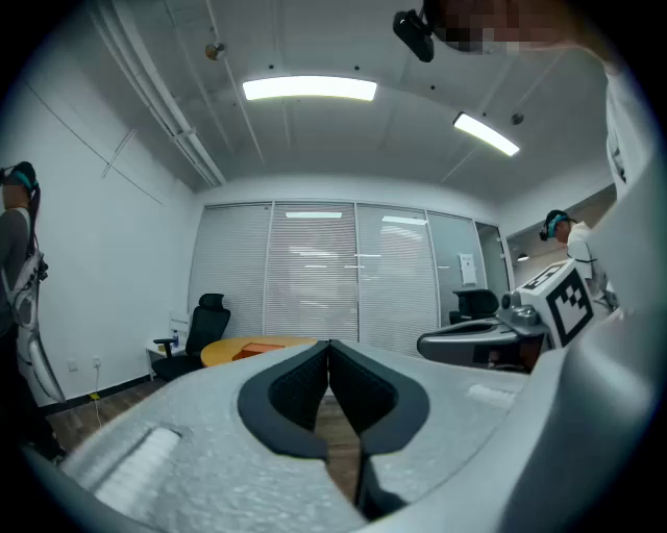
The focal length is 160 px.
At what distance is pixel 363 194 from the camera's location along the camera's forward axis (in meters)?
2.089

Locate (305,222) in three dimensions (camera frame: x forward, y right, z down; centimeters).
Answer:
(194.9, -32.4, -53.9)

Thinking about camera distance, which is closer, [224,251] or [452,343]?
[452,343]

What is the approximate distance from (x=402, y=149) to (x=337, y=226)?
6.282 ft

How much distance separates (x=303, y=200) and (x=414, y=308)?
1.997 metres

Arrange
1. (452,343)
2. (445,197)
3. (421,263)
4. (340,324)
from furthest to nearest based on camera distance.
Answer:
(445,197), (421,263), (340,324), (452,343)

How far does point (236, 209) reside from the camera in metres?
1.938

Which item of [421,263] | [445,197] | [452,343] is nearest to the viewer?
[452,343]

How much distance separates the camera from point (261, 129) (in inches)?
75.99

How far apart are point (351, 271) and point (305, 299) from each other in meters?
0.629

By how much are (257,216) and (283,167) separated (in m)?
0.886

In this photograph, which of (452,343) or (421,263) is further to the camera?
(421,263)

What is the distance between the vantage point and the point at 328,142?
224.4 cm

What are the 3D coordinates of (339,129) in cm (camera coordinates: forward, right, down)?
(206.4, 12.6, -216.7)

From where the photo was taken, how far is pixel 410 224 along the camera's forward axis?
204.4cm

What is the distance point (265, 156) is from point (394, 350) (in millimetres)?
3350

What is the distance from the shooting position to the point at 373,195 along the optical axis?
209.7 cm

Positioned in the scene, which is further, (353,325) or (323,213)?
(323,213)

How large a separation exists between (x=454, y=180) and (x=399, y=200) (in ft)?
4.762

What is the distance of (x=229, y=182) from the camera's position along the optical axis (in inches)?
78.94

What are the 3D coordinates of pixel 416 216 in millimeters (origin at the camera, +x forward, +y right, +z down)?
(2082, 1240, -710)

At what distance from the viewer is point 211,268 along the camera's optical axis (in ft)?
5.748

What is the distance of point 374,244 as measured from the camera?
1.944m
